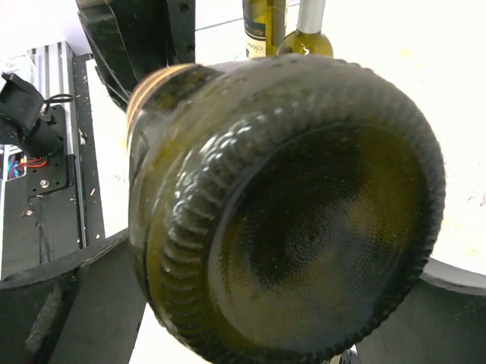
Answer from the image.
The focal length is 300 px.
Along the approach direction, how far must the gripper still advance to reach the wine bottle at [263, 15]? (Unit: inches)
around 16.6 in

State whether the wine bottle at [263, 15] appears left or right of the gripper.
right

